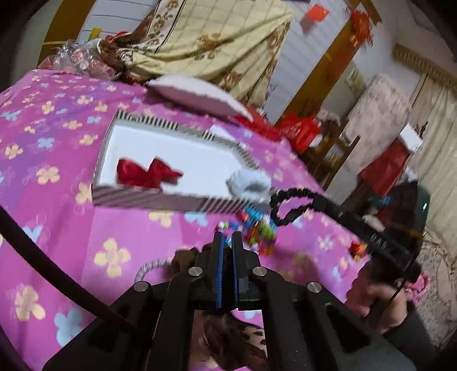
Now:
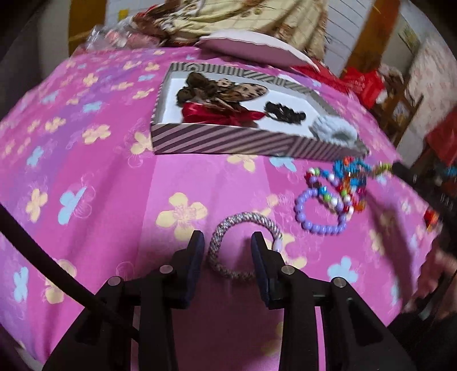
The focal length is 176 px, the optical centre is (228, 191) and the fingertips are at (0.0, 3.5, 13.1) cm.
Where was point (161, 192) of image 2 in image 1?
[98, 237]
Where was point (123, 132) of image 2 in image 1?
[70, 180]
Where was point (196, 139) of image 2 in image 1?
[125, 198]
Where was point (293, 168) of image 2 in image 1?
[204, 222]
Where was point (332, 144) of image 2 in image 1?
[241, 200]
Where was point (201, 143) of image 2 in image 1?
[129, 201]
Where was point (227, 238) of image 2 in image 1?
[147, 278]
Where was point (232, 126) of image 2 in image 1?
[154, 189]
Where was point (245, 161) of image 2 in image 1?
[163, 218]
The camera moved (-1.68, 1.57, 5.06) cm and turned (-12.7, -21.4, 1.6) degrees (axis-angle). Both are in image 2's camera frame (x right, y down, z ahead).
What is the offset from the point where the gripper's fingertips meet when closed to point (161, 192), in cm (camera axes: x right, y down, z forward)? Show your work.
In image 1: (98, 237)
Lens distortion: too large to triangulate
Depth by eye ~ 14.2 cm
Right of the camera ~ -5.7 cm
Down from the camera ~ 0.1 cm
From the fingertips = (right, down, depth) - fingertips = (-5.7, 0.1, 14.2) - (0.0, 3.5, 13.1) = (-5.7, -3.4, 1.1) cm
Between the fingers? no
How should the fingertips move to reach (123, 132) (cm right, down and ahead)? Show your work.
In image 1: (70, 180)
Lens distortion: too large to triangulate
Depth by eye ~ 17.5 cm
Right of the camera ~ -12.6 cm
Down from the camera ~ -7.1 cm
From the fingertips = (right, down, depth) - fingertips = (-12.6, -7.1, 17.5) - (0.0, 3.5, 13.1) = (-12.6, -10.6, 4.4) cm
Between the fingers? no
